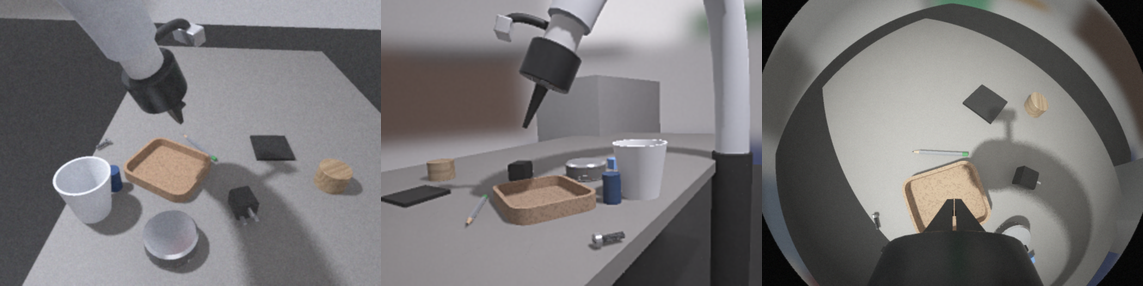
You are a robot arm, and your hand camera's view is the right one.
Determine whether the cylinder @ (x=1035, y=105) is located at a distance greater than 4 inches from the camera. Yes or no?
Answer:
Yes.
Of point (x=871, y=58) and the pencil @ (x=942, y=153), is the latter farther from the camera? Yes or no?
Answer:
No.
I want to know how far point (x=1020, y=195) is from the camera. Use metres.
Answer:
Somewhere near 0.234 metres.
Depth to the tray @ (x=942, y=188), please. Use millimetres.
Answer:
Estimated at 239 millimetres.
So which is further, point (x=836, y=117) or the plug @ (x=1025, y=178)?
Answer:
Point (x=836, y=117), I'd say.
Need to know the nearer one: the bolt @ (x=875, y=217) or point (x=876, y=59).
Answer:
It's the bolt @ (x=875, y=217).
